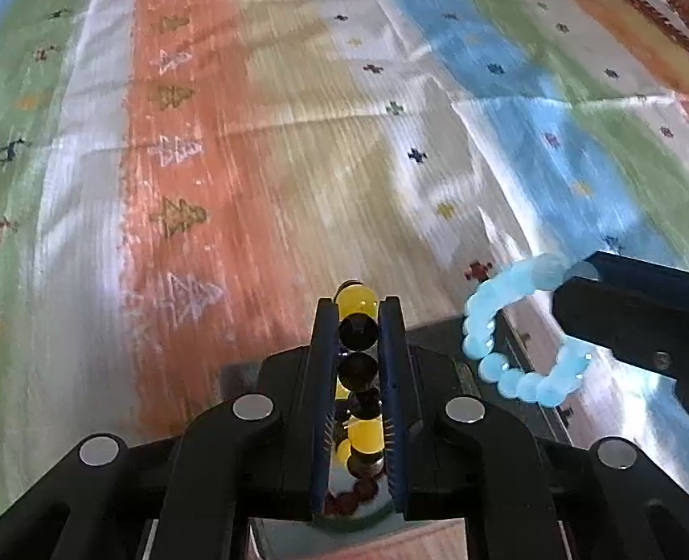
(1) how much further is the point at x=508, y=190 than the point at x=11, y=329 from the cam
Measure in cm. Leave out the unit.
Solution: 12.0
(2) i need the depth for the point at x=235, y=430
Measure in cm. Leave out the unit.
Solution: 7.7
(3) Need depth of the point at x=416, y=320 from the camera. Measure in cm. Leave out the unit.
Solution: 30.8
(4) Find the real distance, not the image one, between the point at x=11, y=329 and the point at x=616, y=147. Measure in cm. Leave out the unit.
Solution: 53.6
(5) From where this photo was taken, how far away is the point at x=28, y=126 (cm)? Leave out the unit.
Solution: 35.1
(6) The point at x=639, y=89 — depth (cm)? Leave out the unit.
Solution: 51.0
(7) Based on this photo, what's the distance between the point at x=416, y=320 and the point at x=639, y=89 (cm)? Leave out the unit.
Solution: 46.2
